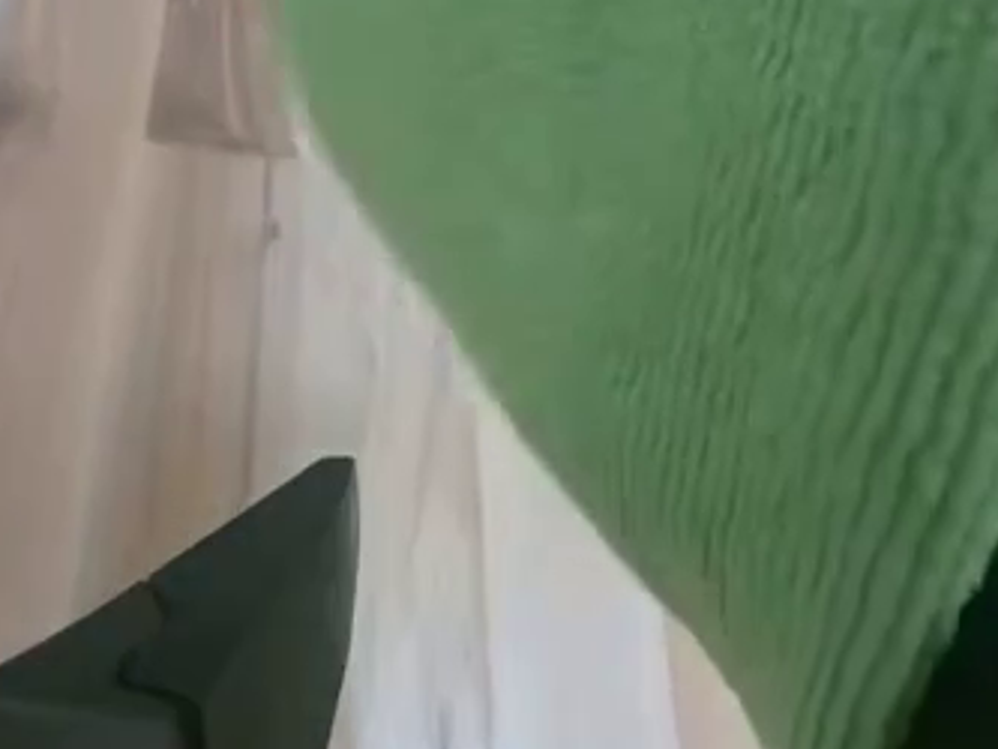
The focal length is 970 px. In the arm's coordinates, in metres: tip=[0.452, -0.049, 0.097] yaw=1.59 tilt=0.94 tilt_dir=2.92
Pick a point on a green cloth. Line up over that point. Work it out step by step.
Green cloth: pixel (822, 67)
Going straight down, the gripper lands at: (551, 487)
Gap right in the picture ~ 0.002 m
Gap up in the picture ~ 0.016 m
Picture right, in the arm's axes = (cos(yaw), sin(yaw)) = (cos(1.59), sin(1.59)) = (-0.019, 1.000)
Picture up, in the arm's axes = (-sin(yaw), cos(yaw)) = (-1.000, -0.019)
Move = gap right * picture right + gap up * picture up = 0.002 * (-0.019, 1.000) + 0.016 * (-1.000, -0.019) = (-0.016, 0.002) m
Target = tip + move = (0.452, -0.049) + (-0.016, 0.002) = (0.436, -0.047) m
Distance to move = sqrt((-0.016)**2 + 0.002**2) = 0.016 m
Lined up already (within 0.02 m)? 0.016 < 0.02, so yes
